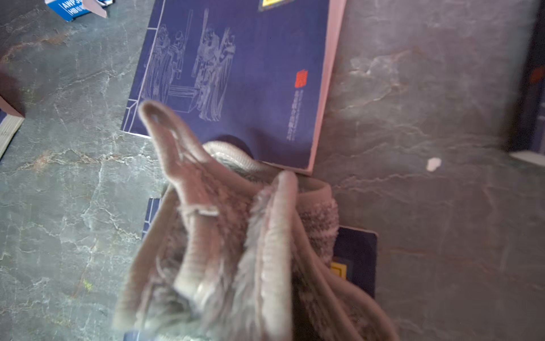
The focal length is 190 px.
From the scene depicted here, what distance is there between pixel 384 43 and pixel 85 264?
0.778 ft

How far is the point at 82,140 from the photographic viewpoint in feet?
0.485

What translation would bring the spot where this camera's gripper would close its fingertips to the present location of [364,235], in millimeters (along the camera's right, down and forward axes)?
(48, -19, 2)

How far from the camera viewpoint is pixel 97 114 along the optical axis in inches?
5.82

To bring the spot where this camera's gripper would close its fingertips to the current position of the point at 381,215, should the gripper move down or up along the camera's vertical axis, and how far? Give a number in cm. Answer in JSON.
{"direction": "up", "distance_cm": 2.7}

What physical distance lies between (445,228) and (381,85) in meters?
0.077

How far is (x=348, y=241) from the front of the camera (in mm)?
98

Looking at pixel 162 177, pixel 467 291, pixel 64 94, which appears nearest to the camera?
pixel 467 291

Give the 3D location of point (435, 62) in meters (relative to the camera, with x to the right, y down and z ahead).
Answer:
(0.091, -0.053, 0.103)

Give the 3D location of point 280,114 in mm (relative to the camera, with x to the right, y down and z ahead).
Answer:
(6, -25, 96)

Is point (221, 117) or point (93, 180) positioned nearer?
point (221, 117)

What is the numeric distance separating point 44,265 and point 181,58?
0.572 feet

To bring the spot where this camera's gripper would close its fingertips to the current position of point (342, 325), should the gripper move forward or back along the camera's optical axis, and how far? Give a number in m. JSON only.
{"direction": "back", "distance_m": 0.038}

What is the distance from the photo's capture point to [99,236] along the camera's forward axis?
13.5 centimetres

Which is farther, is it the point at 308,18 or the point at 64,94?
the point at 64,94

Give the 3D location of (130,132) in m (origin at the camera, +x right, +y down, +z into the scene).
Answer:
(-0.092, -0.022, 0.128)

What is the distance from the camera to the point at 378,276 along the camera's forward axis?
3.87 inches

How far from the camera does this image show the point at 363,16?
0.373 feet

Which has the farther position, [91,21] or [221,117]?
[91,21]

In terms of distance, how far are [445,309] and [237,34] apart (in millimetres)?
172

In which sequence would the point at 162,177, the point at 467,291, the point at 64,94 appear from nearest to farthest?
the point at 467,291, the point at 162,177, the point at 64,94

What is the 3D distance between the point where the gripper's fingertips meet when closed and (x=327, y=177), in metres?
0.058

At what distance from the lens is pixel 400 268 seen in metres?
0.097

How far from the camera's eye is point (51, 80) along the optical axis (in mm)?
162

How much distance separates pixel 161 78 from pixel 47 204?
0.429ft

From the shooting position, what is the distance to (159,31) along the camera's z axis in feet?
0.438

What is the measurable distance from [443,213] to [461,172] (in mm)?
22
